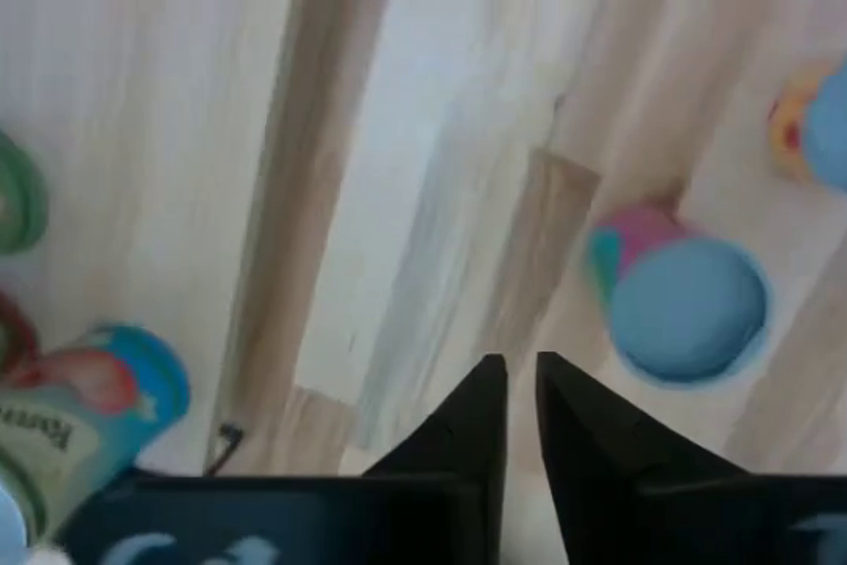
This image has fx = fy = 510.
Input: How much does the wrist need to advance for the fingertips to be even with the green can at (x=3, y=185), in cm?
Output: 13.1 cm
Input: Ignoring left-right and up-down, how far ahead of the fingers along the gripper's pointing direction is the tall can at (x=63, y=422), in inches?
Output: 3.0 in
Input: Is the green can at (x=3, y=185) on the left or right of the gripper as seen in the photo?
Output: left
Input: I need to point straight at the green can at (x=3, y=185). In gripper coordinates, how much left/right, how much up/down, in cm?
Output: 22.0 cm to the left, 2.1 cm up
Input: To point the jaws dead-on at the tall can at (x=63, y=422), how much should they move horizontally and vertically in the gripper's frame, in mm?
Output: 176 mm to the left, 66 mm down
